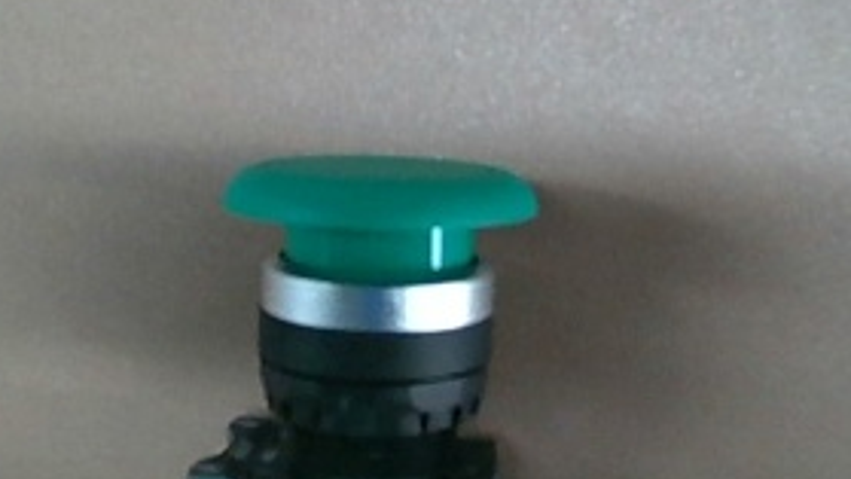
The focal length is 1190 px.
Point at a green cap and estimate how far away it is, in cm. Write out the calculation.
Pixel: (370, 218)
Endpoints: (251, 219), (529, 219)
Apparent span = 529 − 251 = 278 px
True span ≈ 3.5 cm
Distance from the camera = focal length × true span ÷ apparent span = 1190 × 3.5 ÷ 278 = 15.0 cm
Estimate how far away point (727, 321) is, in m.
0.16
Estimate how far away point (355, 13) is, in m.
0.17
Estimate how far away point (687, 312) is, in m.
0.17
